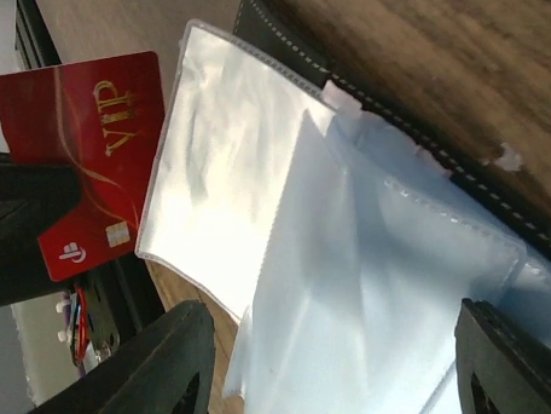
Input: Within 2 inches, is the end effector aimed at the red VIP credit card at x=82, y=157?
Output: No
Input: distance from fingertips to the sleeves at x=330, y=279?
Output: It measures 0.8 inches.
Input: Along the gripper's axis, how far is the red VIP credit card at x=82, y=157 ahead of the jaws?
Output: Roughly 3.2 inches ahead of the tips.
